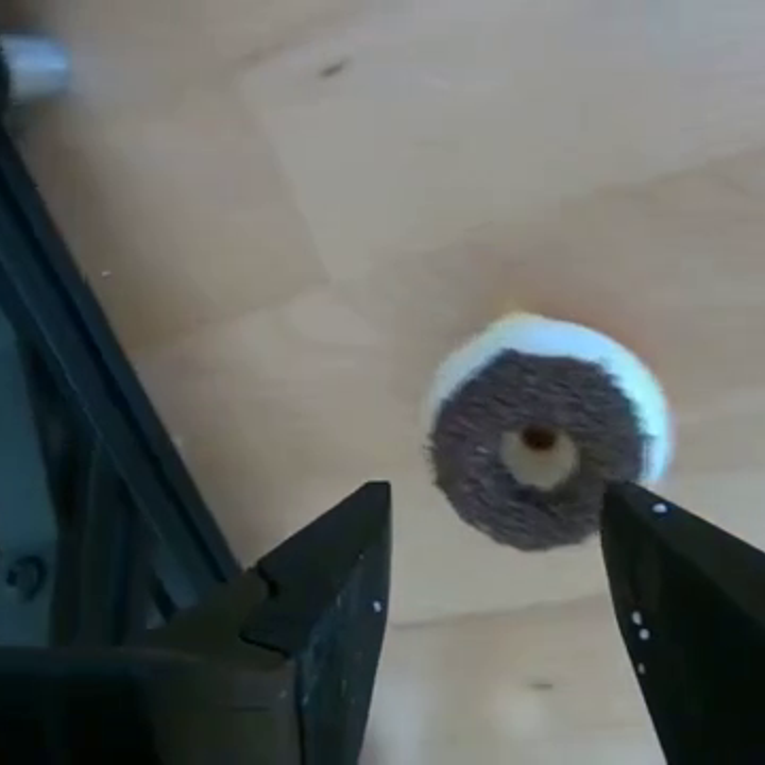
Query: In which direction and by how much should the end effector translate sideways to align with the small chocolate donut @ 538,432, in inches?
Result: Right by 0.6 in.
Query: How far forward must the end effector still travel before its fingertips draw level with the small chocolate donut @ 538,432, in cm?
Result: 2.7 cm.
